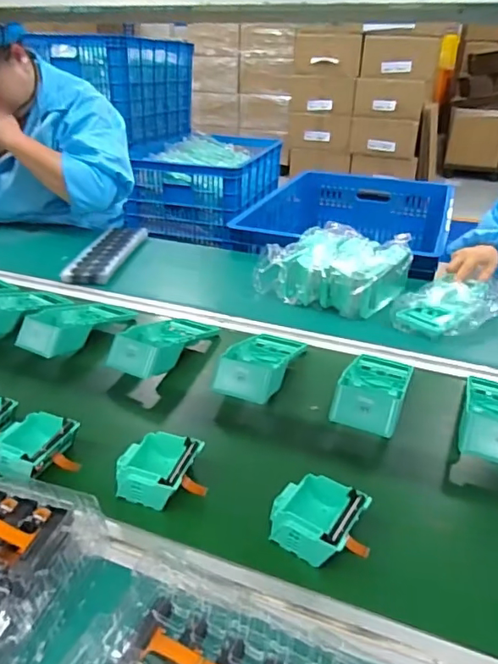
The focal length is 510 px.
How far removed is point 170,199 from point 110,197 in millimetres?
716

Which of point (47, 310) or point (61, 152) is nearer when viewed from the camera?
point (47, 310)

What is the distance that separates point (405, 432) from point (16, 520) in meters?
0.453

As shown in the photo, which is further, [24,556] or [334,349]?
[334,349]

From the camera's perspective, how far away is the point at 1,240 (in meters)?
1.205

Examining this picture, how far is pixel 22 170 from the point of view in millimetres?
1253

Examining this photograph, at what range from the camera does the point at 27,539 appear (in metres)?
0.419

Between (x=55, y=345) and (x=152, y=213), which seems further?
(x=152, y=213)

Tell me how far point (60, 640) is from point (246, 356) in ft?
1.418

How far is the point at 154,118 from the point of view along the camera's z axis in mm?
2260

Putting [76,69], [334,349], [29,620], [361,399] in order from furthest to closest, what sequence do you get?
[76,69] > [334,349] > [361,399] > [29,620]

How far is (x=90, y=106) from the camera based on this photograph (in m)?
1.279

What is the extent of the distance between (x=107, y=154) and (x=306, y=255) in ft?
1.970

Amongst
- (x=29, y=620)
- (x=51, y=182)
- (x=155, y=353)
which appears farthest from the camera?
(x=51, y=182)

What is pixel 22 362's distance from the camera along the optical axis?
0.766 m

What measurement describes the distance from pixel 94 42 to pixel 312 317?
1600 mm

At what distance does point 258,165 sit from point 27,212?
1.075 m

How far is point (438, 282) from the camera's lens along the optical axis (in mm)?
934

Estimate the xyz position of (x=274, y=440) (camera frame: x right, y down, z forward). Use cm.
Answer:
(3.2, 13.4, 63.0)

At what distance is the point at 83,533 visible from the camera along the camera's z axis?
44.6 cm

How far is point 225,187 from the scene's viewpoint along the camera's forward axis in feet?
6.243

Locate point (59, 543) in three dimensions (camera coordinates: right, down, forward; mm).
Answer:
(-156, 175, 422)

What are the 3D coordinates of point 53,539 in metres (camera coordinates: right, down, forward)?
(-0.161, 0.171, 0.419)
